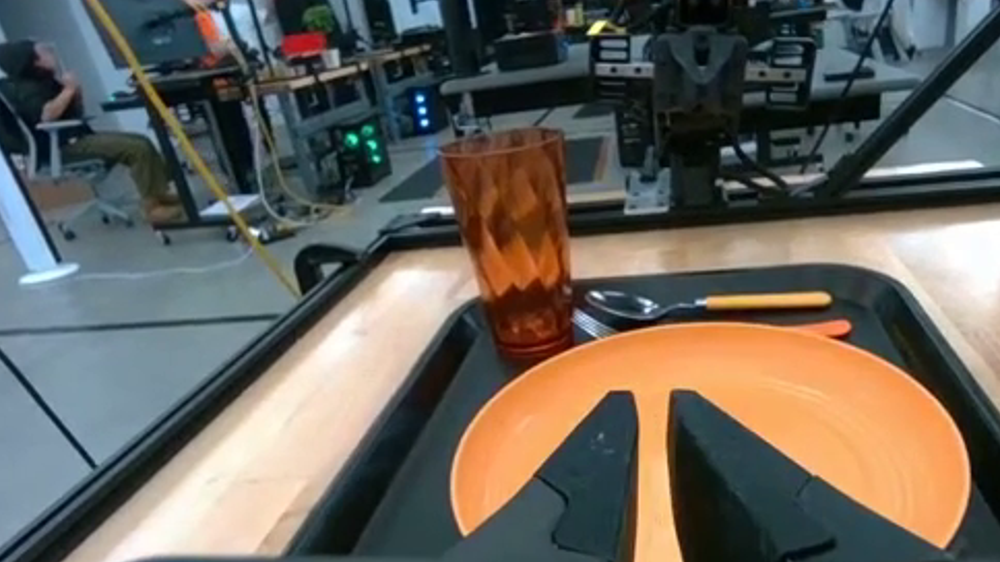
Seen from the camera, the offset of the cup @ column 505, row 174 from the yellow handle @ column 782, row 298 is 20.5 cm left, 8.0 cm up and 8.0 cm back.
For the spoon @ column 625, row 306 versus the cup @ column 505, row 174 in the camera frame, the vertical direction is down.
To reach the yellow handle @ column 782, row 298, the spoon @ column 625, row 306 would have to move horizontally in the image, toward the right.
